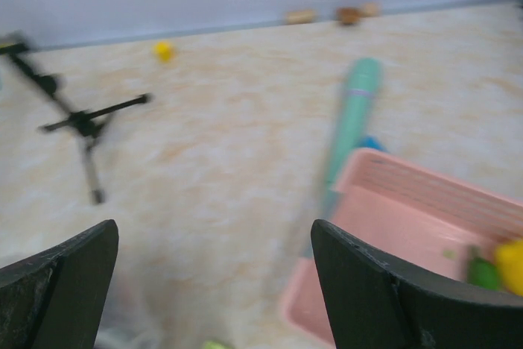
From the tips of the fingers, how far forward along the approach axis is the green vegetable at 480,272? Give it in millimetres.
62 millimetres

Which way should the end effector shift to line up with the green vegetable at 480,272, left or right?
right

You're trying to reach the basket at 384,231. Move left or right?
right

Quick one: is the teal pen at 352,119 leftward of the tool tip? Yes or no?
no

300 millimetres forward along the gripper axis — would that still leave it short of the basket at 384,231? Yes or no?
no

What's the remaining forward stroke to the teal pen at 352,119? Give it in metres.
0.261 metres

